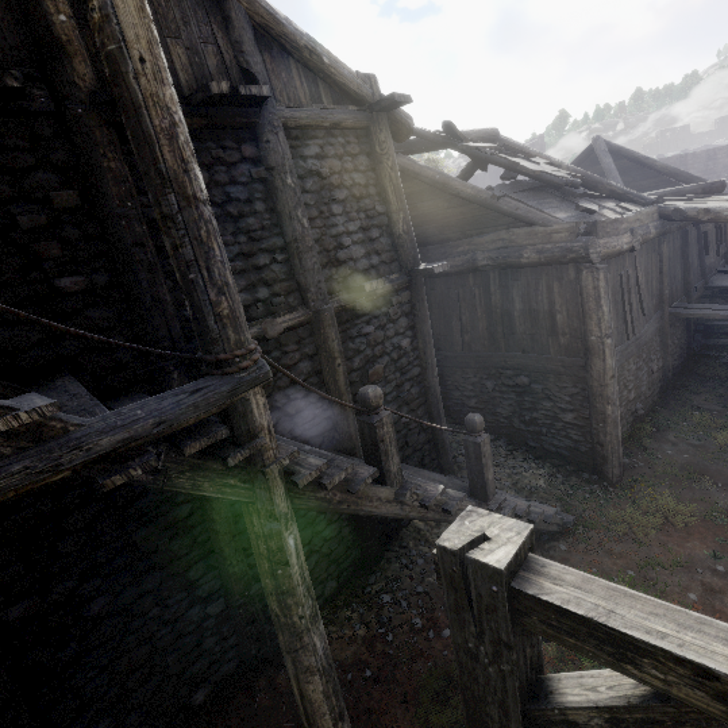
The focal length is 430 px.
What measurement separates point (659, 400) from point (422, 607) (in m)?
9.25

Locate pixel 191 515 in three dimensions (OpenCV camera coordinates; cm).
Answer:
(-224, 194, 553)

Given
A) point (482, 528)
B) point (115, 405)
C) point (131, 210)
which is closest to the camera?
point (482, 528)

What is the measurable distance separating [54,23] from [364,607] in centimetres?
866

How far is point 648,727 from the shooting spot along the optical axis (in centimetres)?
155

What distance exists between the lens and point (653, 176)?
1919cm

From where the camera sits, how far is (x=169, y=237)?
3.12 metres

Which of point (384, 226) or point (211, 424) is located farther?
point (384, 226)

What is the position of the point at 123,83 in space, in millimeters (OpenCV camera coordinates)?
(-1659, -1938, 2804)

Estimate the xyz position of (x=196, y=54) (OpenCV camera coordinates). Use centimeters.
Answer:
(-215, -396, 525)

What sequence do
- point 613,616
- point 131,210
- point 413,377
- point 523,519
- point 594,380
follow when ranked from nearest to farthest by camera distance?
point 613,616, point 131,210, point 523,519, point 413,377, point 594,380

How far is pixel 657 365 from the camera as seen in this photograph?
1232cm

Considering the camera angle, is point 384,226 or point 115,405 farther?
point 384,226

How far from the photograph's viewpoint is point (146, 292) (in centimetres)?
489

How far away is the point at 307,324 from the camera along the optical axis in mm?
6649

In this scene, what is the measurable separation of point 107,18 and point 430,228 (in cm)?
954

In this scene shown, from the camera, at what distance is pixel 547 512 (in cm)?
803

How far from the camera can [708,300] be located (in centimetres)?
1550

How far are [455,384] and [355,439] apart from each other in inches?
214

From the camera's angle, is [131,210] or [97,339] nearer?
[97,339]

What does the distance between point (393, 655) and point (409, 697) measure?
58 cm

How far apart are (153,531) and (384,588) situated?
415cm

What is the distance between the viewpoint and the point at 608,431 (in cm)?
945
